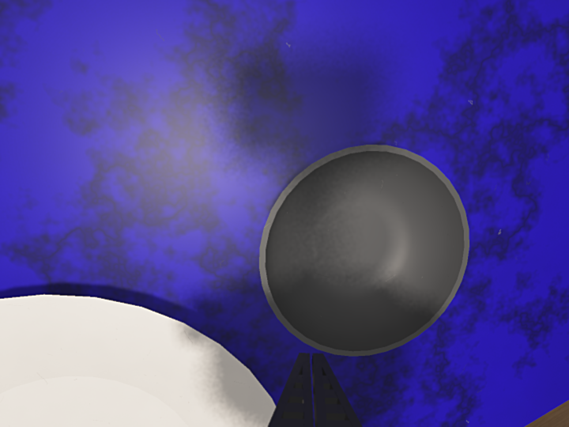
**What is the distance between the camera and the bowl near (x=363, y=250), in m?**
0.22 meters.

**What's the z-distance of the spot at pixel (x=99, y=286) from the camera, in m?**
0.20 meters.

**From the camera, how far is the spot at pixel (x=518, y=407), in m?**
0.27 meters.

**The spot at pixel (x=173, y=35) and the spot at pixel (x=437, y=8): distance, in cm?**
14 centimeters.

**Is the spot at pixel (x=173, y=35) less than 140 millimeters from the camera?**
No.

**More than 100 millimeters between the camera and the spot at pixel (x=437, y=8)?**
Yes.

